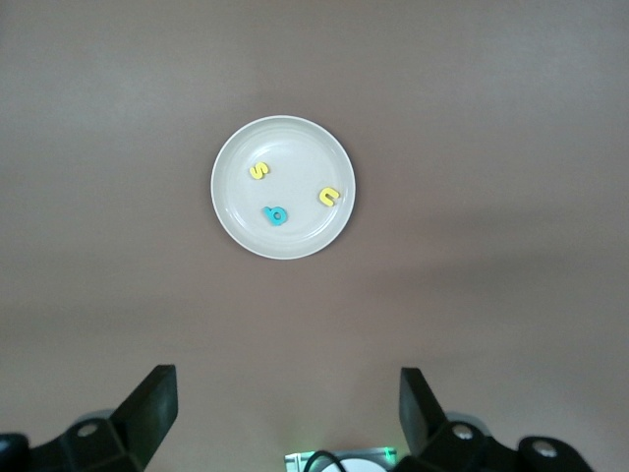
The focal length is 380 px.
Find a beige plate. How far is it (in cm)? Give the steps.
Position in the image: (295, 236)
Edges: (218, 155), (348, 220)
Size in pixels = sqrt((348 - 218)^2 + (220 - 155)^2) = 145 px
Real size: about 19.9 cm
Depth = focal length * real size / size in pixels = 380 * 19.9 / 145 = 52.2 cm
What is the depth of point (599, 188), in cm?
54.7
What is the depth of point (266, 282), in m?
0.584
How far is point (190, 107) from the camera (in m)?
0.521
